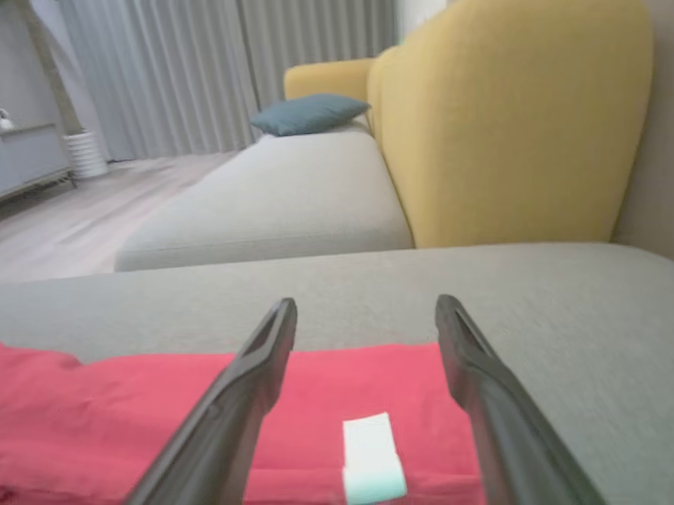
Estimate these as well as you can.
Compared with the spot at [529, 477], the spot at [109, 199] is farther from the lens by 2.4 m.
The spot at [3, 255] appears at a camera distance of 1.7 m.
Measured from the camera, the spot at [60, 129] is 3.1 m away.
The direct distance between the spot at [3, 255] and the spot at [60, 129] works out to 1.9 m.
